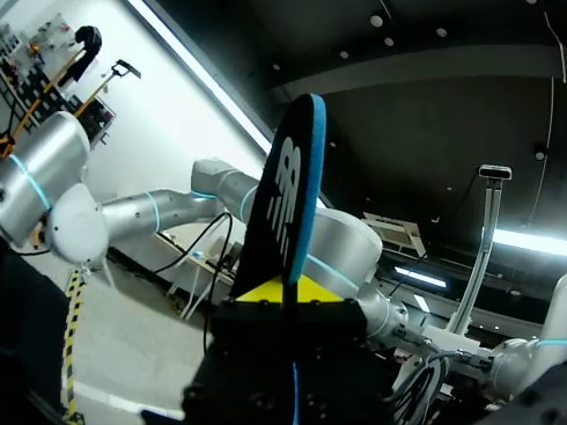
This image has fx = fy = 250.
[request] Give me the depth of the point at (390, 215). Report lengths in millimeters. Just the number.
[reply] 4058
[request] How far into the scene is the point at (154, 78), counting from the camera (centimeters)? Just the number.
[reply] 232.9
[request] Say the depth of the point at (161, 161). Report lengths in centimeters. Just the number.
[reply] 265.4
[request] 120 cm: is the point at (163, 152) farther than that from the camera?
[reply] yep
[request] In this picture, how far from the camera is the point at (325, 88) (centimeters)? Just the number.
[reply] 235.2
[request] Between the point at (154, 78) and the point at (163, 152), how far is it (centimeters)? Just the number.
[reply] 94.8
